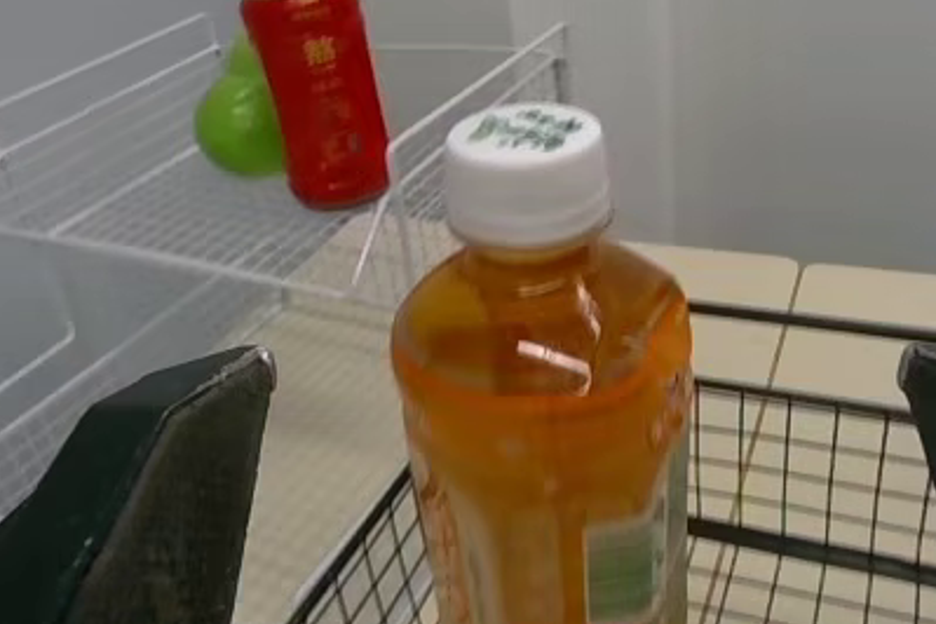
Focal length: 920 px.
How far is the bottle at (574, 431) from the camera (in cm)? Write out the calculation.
Physical size ~ 5.5 cm
Edge pixels: (407, 431), (686, 431)
Size in pixels = 686 - 407 = 279 px
Depth = focal length * physical size / size in pixels = 920 * 5.5 / 279 = 18.1 cm
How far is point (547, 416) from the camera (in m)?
0.168
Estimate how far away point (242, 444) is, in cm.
9.0
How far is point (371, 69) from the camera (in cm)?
47.8
